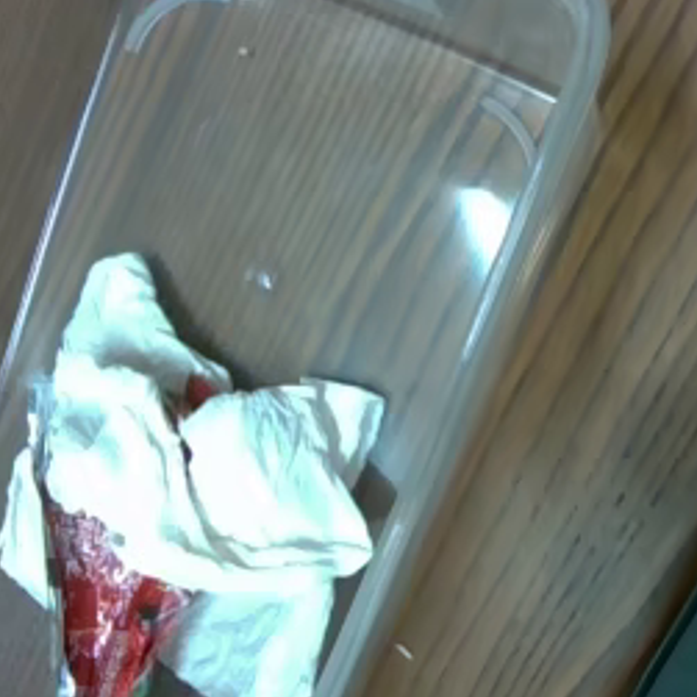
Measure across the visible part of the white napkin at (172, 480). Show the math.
True span ≈ 9.8 cm
Edges: (54, 411), (337, 576)
Apparent span = √((337 − 54)² + (576 − 411)²) = 328 px
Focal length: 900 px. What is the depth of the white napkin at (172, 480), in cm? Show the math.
Depth = focal length × true span ÷ apparent span = 900 × 9.8 ÷ 328 = 26.9 cm
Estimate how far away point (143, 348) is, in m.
0.28
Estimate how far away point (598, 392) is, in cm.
26.3
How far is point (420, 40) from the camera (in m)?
0.26
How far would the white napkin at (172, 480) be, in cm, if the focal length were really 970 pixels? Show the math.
Depth = focal length × true span ÷ apparent span = 970 × 9.8 ÷ 328 = 29.0 cm
